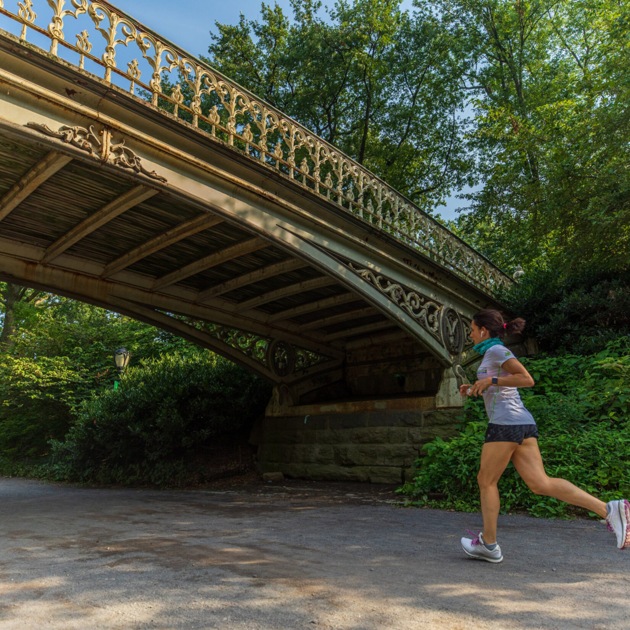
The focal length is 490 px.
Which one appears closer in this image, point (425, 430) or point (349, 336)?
point (425, 430)

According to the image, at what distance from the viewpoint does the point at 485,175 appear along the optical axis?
18.3m

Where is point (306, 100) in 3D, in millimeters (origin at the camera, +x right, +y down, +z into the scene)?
(-330, -8228, 18812)

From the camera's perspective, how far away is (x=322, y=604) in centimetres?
247

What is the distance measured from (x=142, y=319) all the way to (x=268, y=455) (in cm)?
434

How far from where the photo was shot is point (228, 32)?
19.5 meters

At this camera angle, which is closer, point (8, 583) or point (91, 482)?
point (8, 583)

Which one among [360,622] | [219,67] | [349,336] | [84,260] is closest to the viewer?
[360,622]

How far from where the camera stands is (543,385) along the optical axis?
8.02m

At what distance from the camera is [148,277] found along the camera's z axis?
8.01 meters

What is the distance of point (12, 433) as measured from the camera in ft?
49.6

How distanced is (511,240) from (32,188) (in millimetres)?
13491

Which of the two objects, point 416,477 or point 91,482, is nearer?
point 416,477

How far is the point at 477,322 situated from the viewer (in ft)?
12.1

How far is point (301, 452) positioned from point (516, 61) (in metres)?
16.7

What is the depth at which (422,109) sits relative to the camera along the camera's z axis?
1934 cm

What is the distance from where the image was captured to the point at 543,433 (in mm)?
6555

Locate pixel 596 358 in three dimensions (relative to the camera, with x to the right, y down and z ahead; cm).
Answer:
(466, 72, 812)

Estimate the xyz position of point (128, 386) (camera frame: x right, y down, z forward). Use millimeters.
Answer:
(-4394, 1681, 11570)

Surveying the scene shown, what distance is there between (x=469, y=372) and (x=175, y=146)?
6.43 meters

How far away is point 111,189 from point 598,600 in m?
5.77

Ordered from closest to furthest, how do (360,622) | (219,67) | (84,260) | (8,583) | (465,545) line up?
(360,622), (8,583), (465,545), (84,260), (219,67)

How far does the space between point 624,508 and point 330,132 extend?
738 inches
